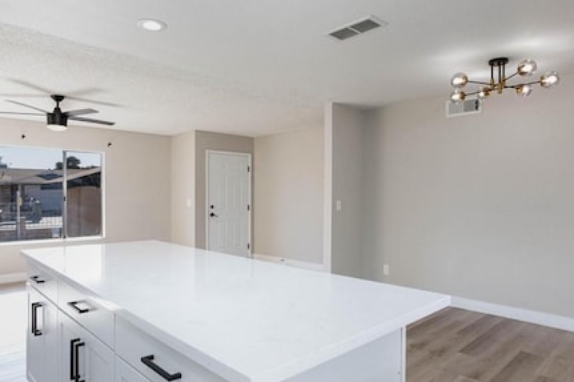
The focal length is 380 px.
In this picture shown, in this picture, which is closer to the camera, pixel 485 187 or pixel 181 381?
pixel 181 381

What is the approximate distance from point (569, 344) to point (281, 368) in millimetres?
3585

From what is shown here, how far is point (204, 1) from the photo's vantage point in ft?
7.52

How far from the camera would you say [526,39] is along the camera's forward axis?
2804 mm

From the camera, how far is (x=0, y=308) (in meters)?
4.26

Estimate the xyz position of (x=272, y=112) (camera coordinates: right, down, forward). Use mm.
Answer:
(-205, -1092, 5313)

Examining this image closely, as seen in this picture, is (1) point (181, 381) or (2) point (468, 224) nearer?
(1) point (181, 381)

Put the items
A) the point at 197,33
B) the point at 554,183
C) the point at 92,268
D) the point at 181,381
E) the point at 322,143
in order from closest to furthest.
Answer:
the point at 181,381 < the point at 92,268 < the point at 197,33 < the point at 554,183 < the point at 322,143

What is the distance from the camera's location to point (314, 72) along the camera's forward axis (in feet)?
11.8

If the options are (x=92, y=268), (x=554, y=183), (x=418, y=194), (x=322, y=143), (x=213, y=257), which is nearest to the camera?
(x=92, y=268)

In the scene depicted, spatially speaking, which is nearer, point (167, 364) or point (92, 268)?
point (167, 364)

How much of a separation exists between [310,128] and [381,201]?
82.8 inches

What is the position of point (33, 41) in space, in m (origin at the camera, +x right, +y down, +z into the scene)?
(-1.89, -1.11, 2.87)

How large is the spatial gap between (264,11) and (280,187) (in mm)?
4689

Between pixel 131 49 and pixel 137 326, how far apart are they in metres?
2.52

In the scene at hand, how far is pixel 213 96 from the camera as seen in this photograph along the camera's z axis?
4474 mm

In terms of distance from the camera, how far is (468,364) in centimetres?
288

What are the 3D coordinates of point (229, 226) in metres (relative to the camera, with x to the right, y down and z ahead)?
(-1.08, 0.68, 7.11)

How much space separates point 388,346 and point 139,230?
20.9 feet

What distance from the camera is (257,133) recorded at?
7.07 metres

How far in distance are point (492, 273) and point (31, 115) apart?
19.6 ft

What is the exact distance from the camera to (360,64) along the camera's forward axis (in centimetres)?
335

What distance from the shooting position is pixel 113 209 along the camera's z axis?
6.55 meters
